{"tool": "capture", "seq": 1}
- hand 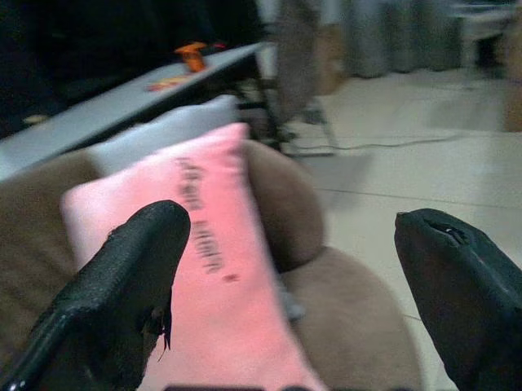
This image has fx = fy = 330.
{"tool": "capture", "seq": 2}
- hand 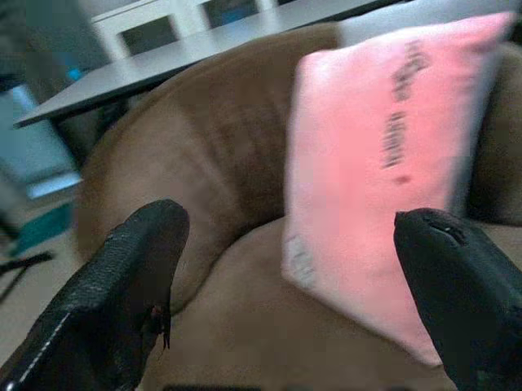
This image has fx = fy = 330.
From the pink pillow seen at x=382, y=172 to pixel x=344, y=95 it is 0.103 metres.
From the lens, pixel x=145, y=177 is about 0.596 metres away.
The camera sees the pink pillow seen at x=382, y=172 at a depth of 0.368 metres.
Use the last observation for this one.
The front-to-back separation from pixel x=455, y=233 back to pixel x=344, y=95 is 0.317 metres.
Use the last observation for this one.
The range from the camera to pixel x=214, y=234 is 0.681 metres.
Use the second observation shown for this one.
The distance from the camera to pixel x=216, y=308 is 0.580 metres.
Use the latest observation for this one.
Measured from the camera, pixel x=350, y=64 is 0.399 metres away.
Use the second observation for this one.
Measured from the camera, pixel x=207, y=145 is 0.666 metres away.
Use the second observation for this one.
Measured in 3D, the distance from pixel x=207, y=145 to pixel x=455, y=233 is 0.619 metres.
